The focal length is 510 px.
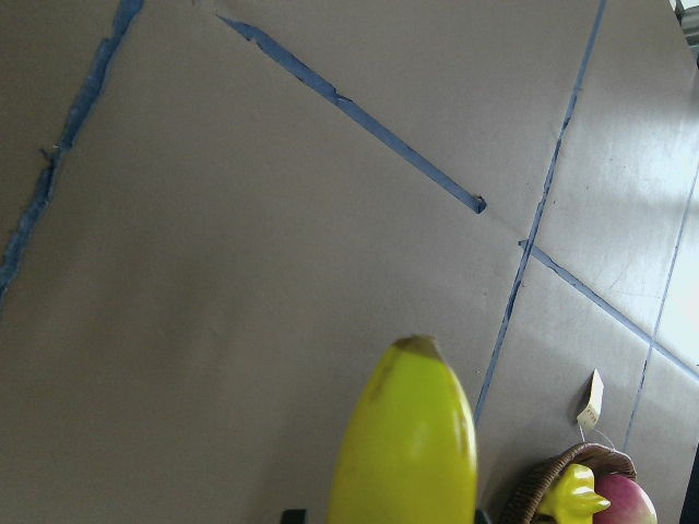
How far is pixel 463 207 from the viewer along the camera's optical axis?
0.424 m

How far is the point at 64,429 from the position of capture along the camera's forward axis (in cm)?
24.5

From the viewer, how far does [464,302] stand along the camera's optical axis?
1.446 ft

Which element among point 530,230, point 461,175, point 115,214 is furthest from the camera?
point 530,230

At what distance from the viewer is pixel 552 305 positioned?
542 mm

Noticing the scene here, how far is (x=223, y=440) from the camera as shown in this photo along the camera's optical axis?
0.302 m

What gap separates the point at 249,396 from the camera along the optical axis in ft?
1.019

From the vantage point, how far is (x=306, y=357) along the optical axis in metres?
0.336

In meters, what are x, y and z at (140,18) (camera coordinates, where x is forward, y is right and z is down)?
(0.245, -0.101, -0.120)

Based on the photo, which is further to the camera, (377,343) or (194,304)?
(377,343)

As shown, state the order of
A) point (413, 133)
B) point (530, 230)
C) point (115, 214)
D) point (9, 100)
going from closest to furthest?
point (9, 100) < point (115, 214) < point (413, 133) < point (530, 230)

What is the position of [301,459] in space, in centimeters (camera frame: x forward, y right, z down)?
(34.3, -3.2, 13.1)

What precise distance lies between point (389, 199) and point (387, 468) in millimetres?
260

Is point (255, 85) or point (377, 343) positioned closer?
point (255, 85)

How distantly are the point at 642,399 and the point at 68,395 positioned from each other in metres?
0.781

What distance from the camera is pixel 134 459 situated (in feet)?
0.884

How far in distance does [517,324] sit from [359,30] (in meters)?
0.314

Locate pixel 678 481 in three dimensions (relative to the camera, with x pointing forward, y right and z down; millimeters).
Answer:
(938, 611, 404)

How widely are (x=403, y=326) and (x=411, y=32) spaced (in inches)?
8.52

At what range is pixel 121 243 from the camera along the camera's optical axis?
0.827 ft

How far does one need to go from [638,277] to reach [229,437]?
60.9 cm

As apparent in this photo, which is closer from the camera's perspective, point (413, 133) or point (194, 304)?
point (194, 304)

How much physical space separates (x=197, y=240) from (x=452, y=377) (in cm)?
17.7
